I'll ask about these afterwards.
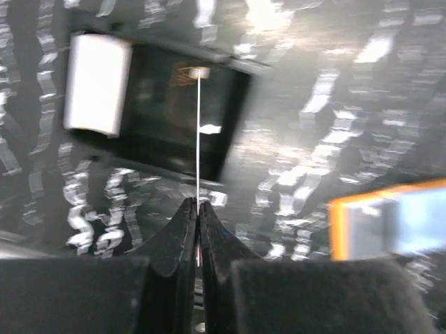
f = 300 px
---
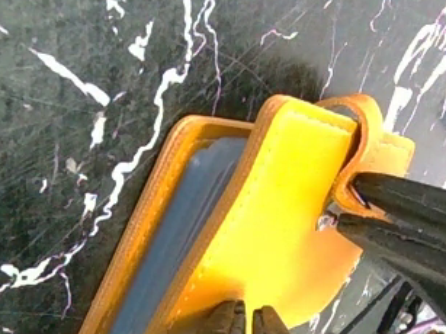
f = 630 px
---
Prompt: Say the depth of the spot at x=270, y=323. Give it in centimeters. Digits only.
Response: 12.2

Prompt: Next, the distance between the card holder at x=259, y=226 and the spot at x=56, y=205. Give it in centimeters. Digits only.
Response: 4.5

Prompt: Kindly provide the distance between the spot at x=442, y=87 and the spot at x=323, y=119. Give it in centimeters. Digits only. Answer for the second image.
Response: 14.0

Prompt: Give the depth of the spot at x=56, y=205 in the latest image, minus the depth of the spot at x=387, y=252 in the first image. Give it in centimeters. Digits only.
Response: -31.5

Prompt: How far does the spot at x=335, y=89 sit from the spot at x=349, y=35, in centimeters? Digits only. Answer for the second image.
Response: 1.6

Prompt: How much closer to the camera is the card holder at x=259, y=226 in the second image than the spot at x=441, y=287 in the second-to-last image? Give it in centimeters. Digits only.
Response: 33.9

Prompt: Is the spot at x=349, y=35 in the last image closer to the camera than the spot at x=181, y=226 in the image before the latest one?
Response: No

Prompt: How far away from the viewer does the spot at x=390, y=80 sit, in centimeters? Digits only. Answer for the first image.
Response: 33.6

